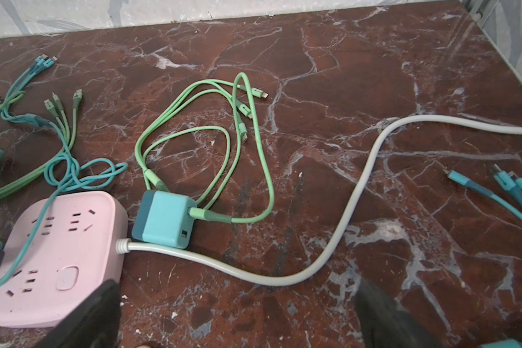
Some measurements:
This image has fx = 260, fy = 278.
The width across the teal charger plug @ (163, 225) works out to 2 inches.
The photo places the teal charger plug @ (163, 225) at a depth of 9 inches.
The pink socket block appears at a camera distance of 8 inches.
